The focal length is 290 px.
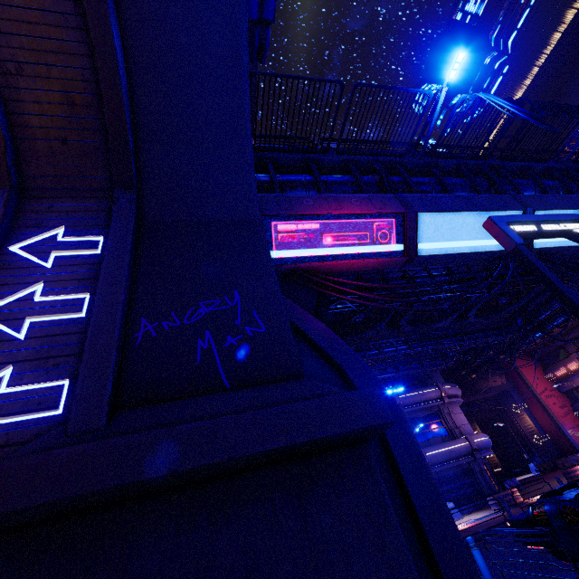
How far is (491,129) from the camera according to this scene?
11.3 meters

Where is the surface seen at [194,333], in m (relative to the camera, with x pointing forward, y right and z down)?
(4.58, -1.51, 0.69)

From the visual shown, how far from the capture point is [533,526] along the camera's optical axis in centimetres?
891

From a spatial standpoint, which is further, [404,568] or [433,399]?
[433,399]

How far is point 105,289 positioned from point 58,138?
3702 mm

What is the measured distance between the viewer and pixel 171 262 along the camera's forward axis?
5445mm

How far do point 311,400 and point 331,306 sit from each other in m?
9.30

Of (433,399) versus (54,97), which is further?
(433,399)

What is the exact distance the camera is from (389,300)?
26.6 ft

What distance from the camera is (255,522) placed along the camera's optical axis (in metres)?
2.87

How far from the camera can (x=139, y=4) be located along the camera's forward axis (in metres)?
5.68

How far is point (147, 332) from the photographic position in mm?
4469

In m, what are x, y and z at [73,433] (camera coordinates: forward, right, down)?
(3.24, -2.42, 1.62)

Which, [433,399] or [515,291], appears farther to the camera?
[433,399]

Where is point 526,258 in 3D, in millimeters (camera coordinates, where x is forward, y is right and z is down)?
(6047, 4960, -652)

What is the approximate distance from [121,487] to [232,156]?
21.2ft

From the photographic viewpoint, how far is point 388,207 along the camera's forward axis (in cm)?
900

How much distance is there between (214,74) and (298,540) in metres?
8.27

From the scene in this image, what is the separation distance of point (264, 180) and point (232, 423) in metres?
7.80

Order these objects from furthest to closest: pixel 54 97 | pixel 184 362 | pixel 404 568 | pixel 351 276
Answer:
pixel 351 276, pixel 54 97, pixel 184 362, pixel 404 568

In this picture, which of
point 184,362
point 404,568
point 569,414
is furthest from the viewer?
point 569,414

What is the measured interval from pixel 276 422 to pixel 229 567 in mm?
1276

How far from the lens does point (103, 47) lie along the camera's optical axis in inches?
209
